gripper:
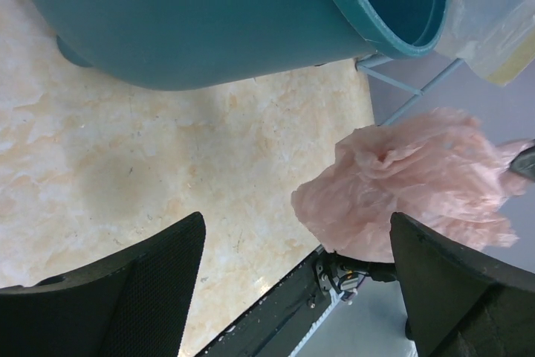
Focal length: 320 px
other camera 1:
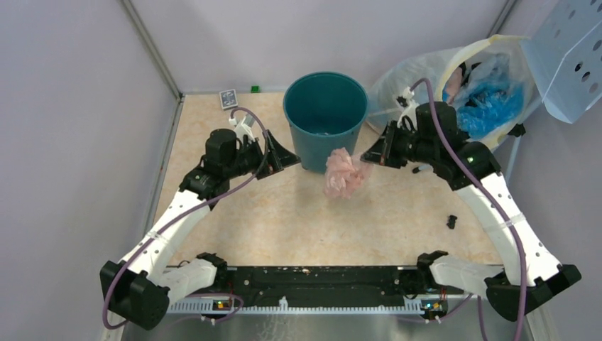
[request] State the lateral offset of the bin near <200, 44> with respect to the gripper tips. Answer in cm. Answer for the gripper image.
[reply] left by 6.0 cm
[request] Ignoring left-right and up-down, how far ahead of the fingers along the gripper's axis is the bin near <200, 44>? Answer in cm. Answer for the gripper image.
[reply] roughly 10.7 cm
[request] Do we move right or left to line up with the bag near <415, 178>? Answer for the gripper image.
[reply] right
